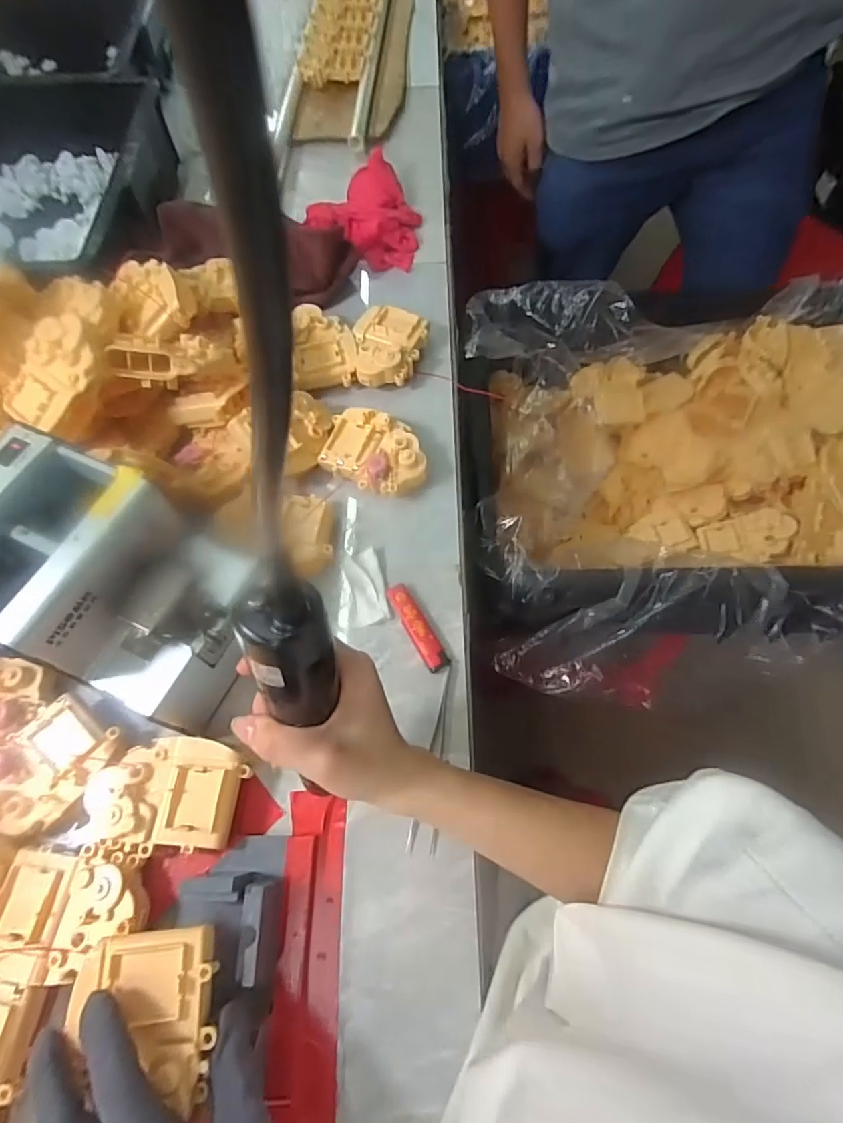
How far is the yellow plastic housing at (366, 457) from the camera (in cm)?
49.8
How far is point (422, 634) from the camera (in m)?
0.43
